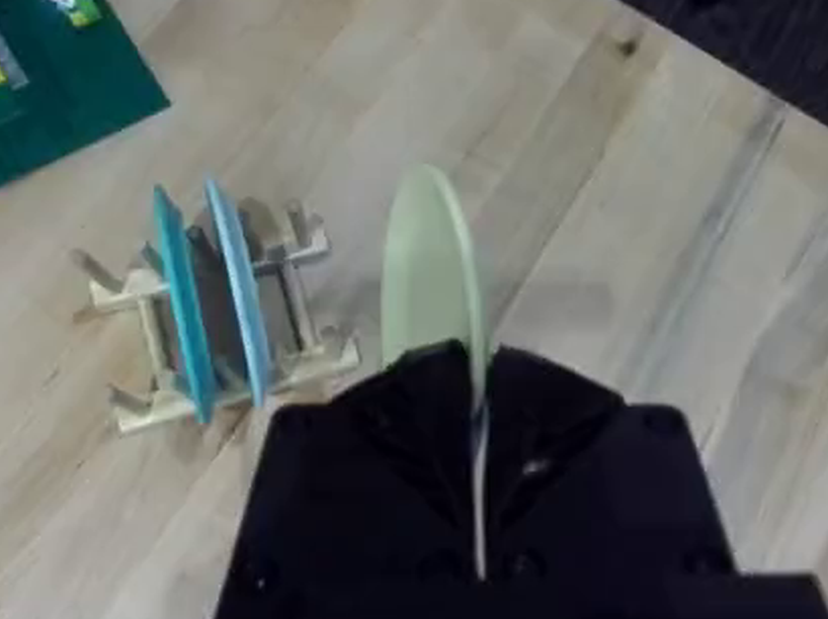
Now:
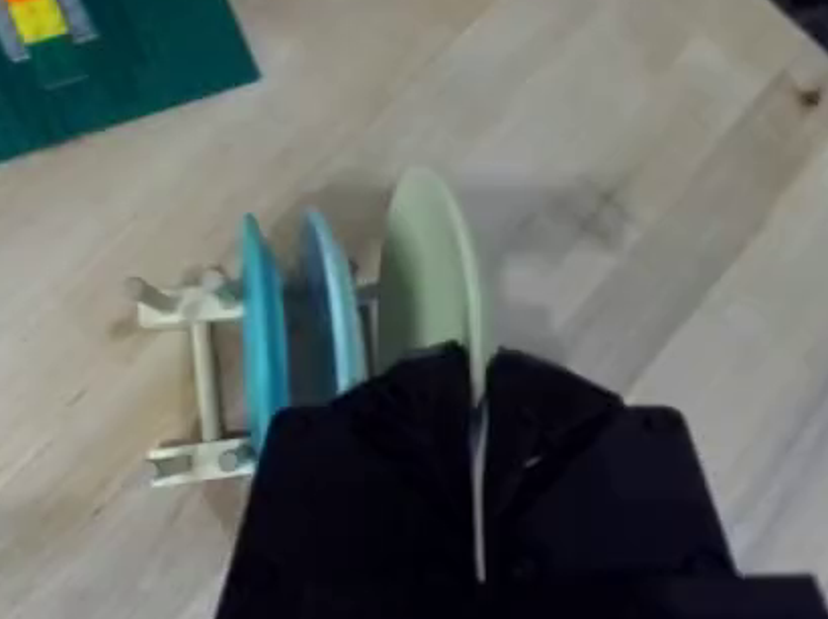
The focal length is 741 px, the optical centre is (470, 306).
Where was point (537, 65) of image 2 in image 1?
[395, 59]
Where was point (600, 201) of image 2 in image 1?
[463, 155]
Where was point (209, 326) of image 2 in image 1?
[153, 301]
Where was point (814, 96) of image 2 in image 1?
[631, 45]
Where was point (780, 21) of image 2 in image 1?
out of view
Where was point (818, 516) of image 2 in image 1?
[690, 380]
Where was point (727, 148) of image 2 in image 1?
[563, 99]
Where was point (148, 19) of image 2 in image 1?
[73, 73]
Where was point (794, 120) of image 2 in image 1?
[617, 67]
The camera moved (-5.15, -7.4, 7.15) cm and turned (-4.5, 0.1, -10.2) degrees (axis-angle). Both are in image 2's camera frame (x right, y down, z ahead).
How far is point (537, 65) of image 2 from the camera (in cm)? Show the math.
In image 1: (395, 59)
Lens distortion: small
With the camera's turn undone = (395, 59) rotated by (4.5, -0.1, 10.2) degrees = (443, -17)
Disparity in x = 443 - 537 = -94 px
Pixels from centre = 443 - 470 = -27 px
Depth = (focal length * move right - pixels from centre * move ahead) / disparity = (741 * (-5.15) - (-27) * 7.15) / (-94) = (-3816.15 - (-193.05)) / (-94) = -3623.1 / (-94) = 38.5 cm
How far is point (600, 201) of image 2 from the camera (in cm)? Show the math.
In image 1: (463, 155)
Lens distortion: small
With the camera's turn undone = (463, 155) rotated by (4.5, -0.1, 10.2) degrees = (494, 95)
Disparity in x = 494 - 600 = -106 px
Pixels from centre = 494 - 470 = 24 px
Depth = (focal length * move right - pixels from centre * move ahead) / disparity = (741 * (-5.15) - 24 * 7.15) / (-106) = (-3816.15 - 171.6) / (-106) = -3987.75 / (-106) = 37.6 cm
